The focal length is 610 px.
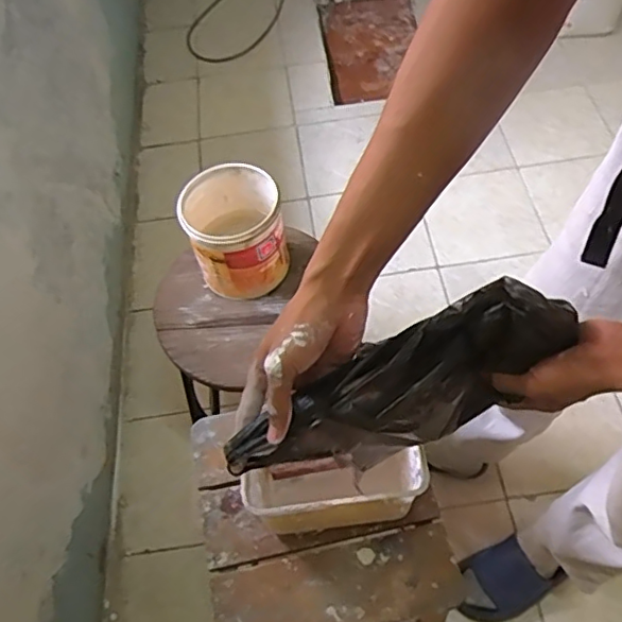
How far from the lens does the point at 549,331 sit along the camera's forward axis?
502 mm

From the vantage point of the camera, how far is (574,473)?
124.4cm

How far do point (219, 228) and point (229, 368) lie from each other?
24.8cm

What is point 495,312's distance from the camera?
19.95 inches

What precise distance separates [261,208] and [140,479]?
2.256 ft

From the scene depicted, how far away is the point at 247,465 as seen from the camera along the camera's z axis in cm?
51.7

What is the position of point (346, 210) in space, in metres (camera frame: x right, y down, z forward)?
(0.026, -0.074, 0.451)

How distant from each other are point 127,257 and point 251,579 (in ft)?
3.65

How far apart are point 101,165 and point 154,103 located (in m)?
0.49

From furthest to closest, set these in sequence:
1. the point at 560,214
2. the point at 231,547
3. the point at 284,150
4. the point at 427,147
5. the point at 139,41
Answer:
the point at 139,41
the point at 284,150
the point at 560,214
the point at 231,547
the point at 427,147

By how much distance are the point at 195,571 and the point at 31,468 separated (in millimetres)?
410

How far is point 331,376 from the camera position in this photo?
1.644ft

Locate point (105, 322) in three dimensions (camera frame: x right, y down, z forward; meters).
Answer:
(-0.474, 0.026, 1.409)

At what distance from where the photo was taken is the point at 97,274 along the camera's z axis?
141.1cm

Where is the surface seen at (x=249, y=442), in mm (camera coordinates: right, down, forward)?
(-50, 108, 501)

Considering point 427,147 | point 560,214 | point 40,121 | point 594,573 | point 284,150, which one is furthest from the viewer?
point 284,150

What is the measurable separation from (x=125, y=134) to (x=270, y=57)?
1.912ft

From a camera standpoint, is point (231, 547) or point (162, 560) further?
point (162, 560)

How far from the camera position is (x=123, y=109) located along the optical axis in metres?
1.77

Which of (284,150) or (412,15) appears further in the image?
(412,15)

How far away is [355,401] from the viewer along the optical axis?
1.621 ft

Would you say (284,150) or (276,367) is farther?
(284,150)

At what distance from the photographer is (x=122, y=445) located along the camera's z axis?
1.36 meters
